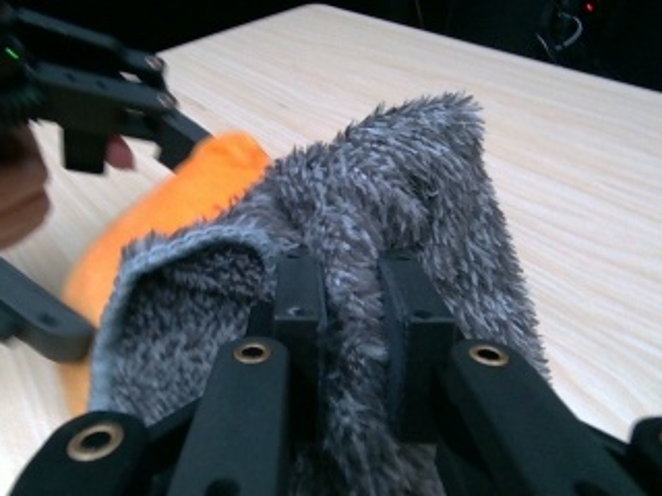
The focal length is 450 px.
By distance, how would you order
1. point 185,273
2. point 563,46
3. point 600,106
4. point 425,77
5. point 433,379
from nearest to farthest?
point 433,379 < point 185,273 < point 600,106 < point 425,77 < point 563,46

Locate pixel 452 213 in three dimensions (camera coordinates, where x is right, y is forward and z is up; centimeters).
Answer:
(2.9, 11.0, 0.8)

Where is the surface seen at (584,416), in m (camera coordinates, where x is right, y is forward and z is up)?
(0.114, 0.210, -0.076)

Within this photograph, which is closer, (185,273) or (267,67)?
(185,273)

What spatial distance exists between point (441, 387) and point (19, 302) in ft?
0.34

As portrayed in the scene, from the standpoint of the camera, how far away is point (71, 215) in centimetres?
31.5

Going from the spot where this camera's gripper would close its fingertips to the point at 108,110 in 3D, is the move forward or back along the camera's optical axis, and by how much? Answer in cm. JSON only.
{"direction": "forward", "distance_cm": 4.9}

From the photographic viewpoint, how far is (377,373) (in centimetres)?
8.3

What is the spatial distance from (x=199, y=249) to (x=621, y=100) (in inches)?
18.34

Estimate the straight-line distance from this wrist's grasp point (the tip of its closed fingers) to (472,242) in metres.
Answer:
0.04

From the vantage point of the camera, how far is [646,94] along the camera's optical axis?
439 mm

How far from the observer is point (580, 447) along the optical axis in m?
0.05

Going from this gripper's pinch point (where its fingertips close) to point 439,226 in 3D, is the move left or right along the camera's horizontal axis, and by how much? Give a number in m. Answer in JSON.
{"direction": "right", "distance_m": 0.025}

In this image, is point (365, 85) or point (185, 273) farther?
point (365, 85)

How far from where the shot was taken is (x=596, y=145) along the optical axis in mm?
375

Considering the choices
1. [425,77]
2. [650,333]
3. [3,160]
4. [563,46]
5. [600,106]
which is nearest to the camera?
[3,160]

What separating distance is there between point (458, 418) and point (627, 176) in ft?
1.14

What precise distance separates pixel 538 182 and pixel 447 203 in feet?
0.86

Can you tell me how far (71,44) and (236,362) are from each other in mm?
162

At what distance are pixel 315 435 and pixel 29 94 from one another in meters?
0.15

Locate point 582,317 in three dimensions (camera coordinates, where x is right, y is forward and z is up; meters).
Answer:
(0.134, 0.250, -0.037)

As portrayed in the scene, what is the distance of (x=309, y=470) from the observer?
0.08 meters

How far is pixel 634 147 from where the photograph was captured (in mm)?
372

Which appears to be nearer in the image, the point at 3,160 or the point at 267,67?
the point at 3,160

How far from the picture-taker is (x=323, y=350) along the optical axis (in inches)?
3.12

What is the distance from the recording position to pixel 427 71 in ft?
1.59

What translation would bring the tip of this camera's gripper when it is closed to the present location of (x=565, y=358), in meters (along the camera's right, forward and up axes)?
(0.116, 0.119, -0.047)
